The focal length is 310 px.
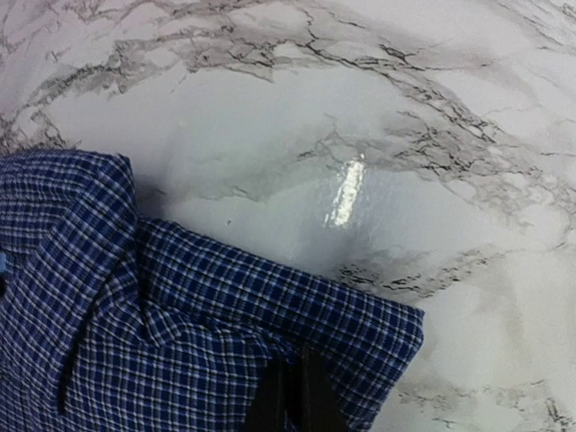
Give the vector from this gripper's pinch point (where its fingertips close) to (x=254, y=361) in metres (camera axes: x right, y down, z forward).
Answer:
(-0.010, -0.001, 0.004)

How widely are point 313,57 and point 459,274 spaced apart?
11.9 centimetres

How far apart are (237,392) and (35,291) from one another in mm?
87

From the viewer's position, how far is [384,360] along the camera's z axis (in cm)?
9.6

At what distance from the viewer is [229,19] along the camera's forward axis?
0.485 ft

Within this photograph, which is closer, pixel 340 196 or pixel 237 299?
pixel 237 299

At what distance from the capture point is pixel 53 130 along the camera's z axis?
0.535 feet

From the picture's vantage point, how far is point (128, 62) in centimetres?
15.7

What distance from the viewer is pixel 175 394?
0.10 meters

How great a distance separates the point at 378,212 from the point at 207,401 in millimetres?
99

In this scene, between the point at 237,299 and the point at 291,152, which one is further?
the point at 291,152

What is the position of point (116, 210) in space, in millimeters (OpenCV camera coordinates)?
(-61, -1, 104)

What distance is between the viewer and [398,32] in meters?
0.13

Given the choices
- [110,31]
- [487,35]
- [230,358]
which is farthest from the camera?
[110,31]

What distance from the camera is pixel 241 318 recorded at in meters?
0.10

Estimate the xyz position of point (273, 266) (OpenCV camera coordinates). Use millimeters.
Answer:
(-3, 19, 113)

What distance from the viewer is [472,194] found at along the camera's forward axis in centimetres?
11.7

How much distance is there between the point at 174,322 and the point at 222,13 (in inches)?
6.28

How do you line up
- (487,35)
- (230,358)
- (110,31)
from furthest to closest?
1. (110,31)
2. (487,35)
3. (230,358)

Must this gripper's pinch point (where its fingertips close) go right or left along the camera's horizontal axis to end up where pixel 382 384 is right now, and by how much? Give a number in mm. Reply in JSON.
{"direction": "right", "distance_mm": 36}

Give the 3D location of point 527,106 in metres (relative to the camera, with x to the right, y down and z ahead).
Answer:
(0.124, -0.054, 0.115)

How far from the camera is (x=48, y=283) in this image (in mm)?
93

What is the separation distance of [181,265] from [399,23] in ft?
0.51

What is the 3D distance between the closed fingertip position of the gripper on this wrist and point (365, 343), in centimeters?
3.0

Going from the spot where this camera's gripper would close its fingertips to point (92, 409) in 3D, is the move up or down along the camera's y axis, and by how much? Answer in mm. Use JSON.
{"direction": "down", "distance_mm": 28}

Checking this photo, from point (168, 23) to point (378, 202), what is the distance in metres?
0.16
